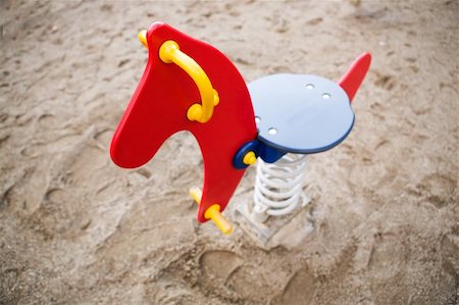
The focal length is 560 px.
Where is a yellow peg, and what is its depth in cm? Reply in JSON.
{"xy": [212, 212], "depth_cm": 171.3}
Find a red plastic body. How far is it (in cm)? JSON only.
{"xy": [171, 114], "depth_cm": 140.5}
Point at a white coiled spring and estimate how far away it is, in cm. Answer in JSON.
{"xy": [278, 187], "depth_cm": 184.8}
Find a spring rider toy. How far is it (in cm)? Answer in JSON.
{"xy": [233, 120], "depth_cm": 153.4}
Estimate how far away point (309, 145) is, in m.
1.580
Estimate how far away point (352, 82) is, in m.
1.847
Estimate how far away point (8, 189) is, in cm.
230.4
